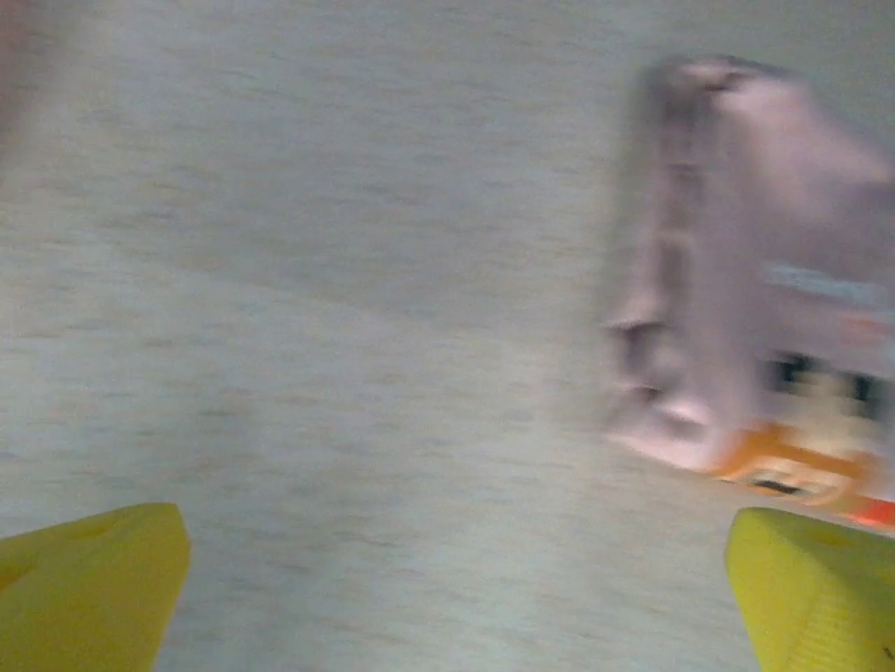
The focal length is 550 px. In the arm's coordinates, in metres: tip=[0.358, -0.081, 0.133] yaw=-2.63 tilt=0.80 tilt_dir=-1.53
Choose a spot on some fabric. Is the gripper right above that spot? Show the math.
Fabric: at (753, 328)
Spot straight below the gripper: (319, 492)
Error right in the image ≈ 0.179 m
Error up in the image ≈ 0.070 m
Image right, in the arm's axes = (cos(yaw), sin(yaw)) = (cos(-2.63), sin(-2.63)) = (-0.872, -0.490)
Image up, in the arm's axes = (-sin(yaw), cos(yaw)) = (0.490, -0.872)
Move = error right × image right + error up × image up = 0.179 × (-0.872, -0.490) + 0.070 × (0.490, -0.872) = (-0.122, -0.149) m
Goal = tip + move = (0.358, -0.081) + (-0.122, -0.149) = (0.236, -0.230) m
Distance to move = √((-0.122)² + (-0.149)²) = 0.193 m
Lined up (within 0.02 m)? 0.193 ≥ 0.02, so no
